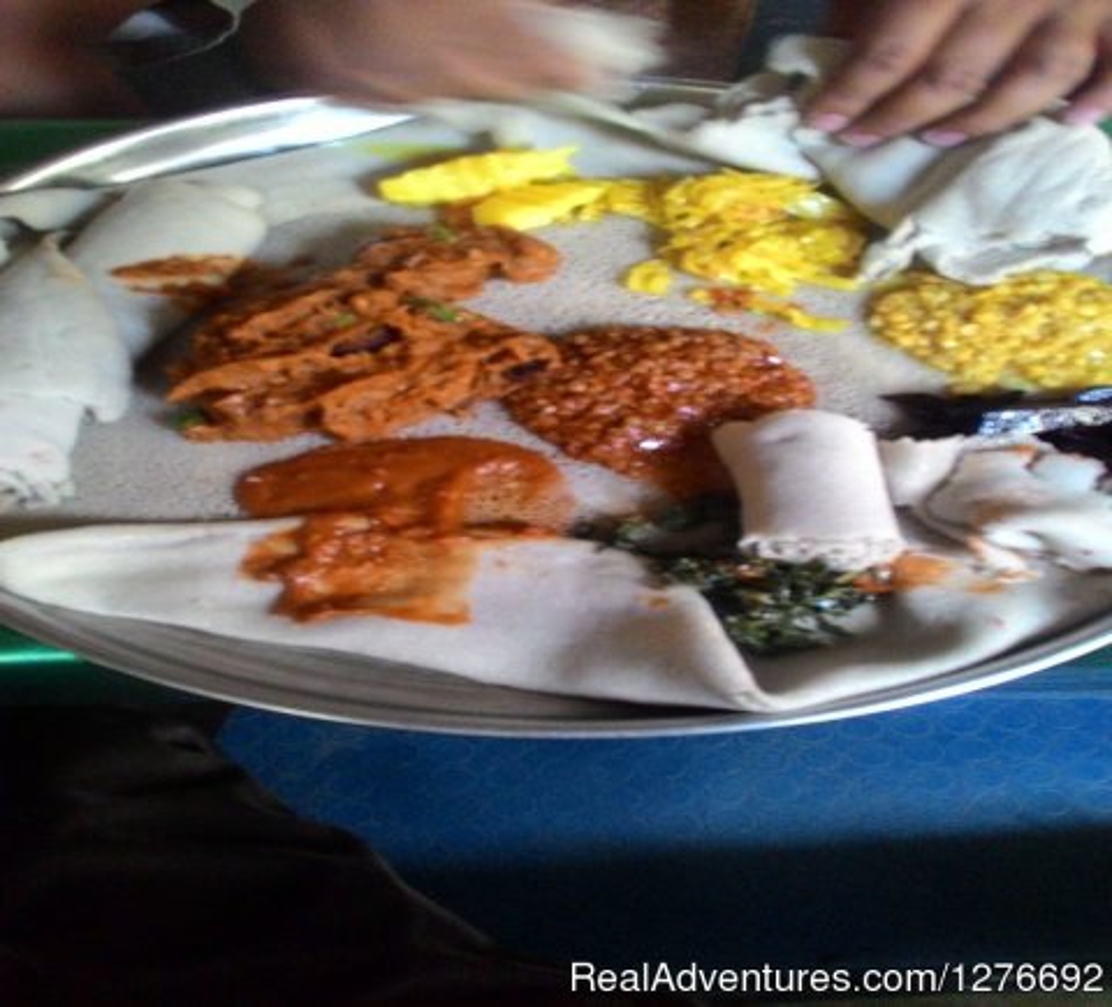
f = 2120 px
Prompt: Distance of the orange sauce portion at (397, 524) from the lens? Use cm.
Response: 71.0 centimeters

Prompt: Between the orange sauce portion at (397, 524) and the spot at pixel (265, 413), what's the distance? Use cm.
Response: 7.6 centimeters

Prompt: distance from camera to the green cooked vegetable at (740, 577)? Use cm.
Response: 68.6 centimeters

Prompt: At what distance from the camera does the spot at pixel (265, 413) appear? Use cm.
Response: 75.2 centimeters

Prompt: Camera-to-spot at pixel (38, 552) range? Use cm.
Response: 68.3 centimeters

